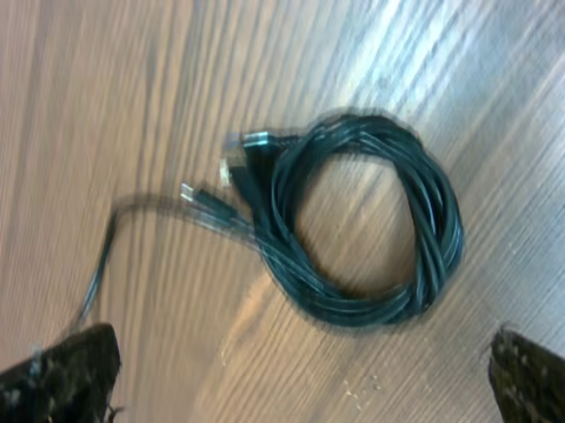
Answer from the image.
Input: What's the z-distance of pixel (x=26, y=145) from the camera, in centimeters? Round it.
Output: Estimated at 30 cm.
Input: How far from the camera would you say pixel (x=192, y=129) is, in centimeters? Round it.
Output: About 24 cm.
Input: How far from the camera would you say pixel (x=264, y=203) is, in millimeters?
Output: Somewhere near 216 mm.
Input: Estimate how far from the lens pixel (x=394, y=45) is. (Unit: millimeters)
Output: It's about 185 mm away.
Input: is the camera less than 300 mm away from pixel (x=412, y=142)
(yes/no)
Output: yes
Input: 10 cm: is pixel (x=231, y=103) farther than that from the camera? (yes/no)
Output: yes
